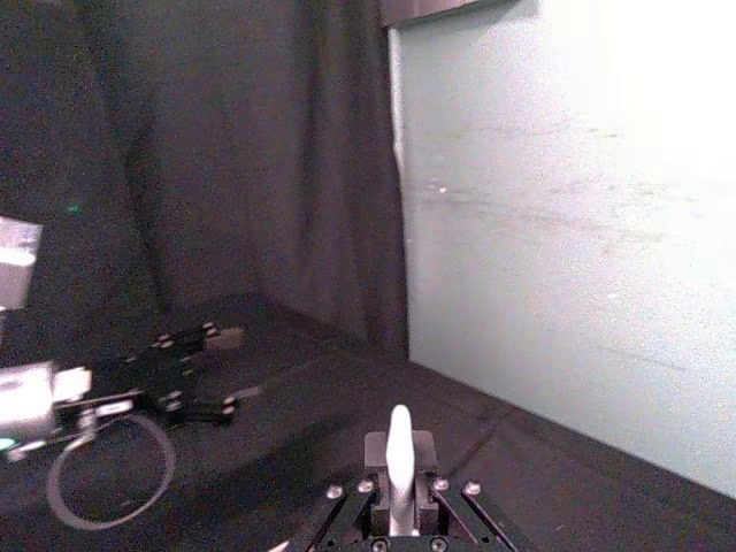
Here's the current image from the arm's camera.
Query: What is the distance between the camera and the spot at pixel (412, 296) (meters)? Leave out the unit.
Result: 0.996
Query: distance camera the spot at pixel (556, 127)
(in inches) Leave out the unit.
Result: 26.9
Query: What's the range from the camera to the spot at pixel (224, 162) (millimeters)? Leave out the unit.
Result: 805
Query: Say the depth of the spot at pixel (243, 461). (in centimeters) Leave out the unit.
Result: 44.7
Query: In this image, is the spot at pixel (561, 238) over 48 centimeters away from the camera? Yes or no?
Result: yes
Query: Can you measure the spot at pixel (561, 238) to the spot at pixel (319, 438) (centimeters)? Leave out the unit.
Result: 49.7
